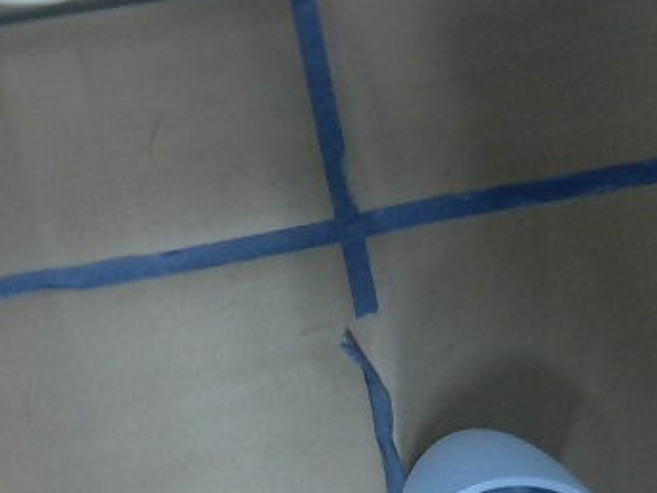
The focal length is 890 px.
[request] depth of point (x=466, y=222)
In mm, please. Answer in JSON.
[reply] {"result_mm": 359}
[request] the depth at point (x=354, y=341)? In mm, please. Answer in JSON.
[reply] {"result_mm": 363}
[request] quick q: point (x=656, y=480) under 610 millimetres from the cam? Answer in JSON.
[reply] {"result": true}
